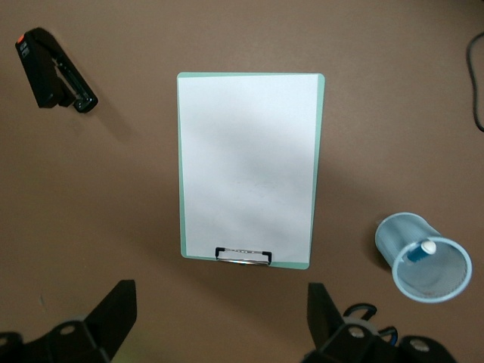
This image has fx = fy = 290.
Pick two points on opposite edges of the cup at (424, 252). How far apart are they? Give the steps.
Physical size ≈ 8.5 cm
Edge pixels: (399, 288), (438, 233)
Size in pixels = √((438 - 399)² + (288 - 233)²) = 67 px
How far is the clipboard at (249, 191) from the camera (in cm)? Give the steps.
Physical size ≈ 30.4 cm
Edge pixels: (249, 263), (251, 74)
Size in pixels = √((251 - 249)² + (263 - 74)²) = 189 px
Depth = focal length × physical size / size in pixels = 290 × 30.4 / 189 = 46.6 cm
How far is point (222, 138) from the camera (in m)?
0.461
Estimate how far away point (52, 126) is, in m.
0.506
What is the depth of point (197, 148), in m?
0.472
